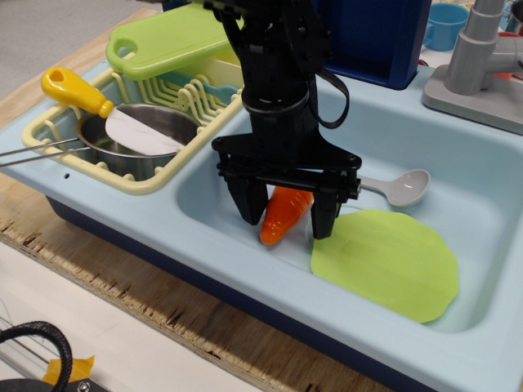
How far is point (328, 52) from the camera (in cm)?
28.7
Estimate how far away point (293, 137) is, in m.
0.296
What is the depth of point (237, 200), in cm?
35.3
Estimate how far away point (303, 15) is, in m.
0.250
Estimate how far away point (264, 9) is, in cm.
22.9
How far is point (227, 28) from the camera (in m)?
0.267
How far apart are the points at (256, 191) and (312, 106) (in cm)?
7.8
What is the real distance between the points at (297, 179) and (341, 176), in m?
0.030
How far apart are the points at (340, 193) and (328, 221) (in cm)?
2.3
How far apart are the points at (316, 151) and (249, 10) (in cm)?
11.8
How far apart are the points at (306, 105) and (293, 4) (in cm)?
7.7
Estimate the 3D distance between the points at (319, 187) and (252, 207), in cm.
6.1
